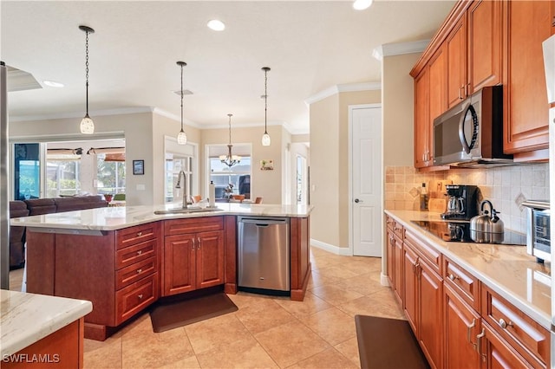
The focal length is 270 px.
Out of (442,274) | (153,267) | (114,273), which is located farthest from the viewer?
(153,267)

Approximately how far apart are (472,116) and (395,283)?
1.71 metres

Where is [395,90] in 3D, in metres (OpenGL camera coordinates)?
(1.38, 1.11, -3.15)

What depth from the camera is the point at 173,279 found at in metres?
2.71

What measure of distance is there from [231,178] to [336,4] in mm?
6288

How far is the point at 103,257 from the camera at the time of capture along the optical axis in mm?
2133

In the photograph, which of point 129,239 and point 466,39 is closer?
point 466,39

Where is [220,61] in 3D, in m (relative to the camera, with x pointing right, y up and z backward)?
(-0.75, 1.62, -3.55)

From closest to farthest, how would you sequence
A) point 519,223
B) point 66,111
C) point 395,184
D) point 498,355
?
point 498,355
point 519,223
point 395,184
point 66,111

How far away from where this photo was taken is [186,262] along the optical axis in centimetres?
277

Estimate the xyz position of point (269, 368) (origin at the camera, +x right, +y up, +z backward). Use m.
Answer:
(-0.05, -1.22, -1.78)

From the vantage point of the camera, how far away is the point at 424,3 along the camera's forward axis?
94.5 inches

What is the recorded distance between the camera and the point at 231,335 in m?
2.17

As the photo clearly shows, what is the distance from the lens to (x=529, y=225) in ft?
3.90

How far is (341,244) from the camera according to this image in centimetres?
446

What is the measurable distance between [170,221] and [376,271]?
2.73 m

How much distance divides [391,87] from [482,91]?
1784mm

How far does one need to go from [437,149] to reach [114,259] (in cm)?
283

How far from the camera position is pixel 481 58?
1688 millimetres

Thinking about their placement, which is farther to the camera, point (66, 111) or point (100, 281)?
point (66, 111)

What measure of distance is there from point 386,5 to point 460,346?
2653 millimetres

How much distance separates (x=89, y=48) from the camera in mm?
3164

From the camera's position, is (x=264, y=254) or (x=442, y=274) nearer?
(x=442, y=274)
